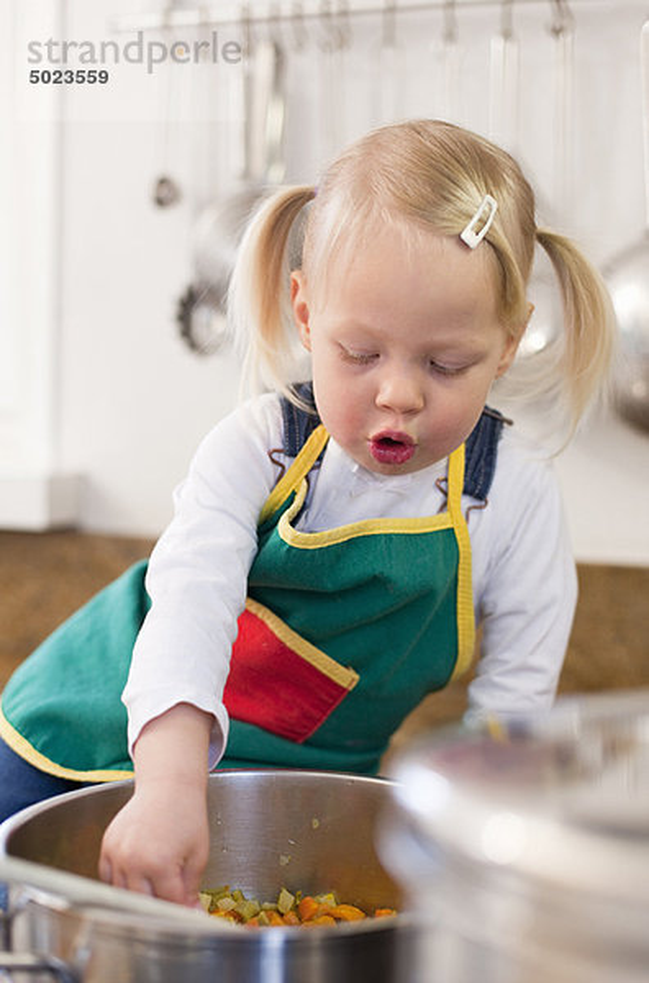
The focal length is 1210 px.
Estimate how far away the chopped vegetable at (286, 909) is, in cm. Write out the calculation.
Edges: (200, 905), (396, 910)
True size ≈ 10.0 cm
Size in pixels = √((396 − 200)² + (910 − 905)²) = 196 px
Depth = focal length × true size / size in pixels = 1210 × 10.0 / 196 = 61.7 cm
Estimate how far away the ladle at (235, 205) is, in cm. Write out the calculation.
Edges: (283, 47), (191, 353)
True size ≈ 34.3 cm
Size in pixels = √((283 − 191)² + (353 − 47)²) = 320 px
Depth = focal length × true size / size in pixels = 1210 × 34.3 / 320 = 129.7 cm
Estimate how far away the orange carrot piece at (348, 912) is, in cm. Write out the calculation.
Edges: (331, 914), (364, 912)
True size ≈ 1.7 cm
Size in pixels = √((364 − 331)² + (914 − 912)²) = 33 px
Depth = focal length × true size / size in pixels = 1210 × 1.7 / 33 = 62.3 cm
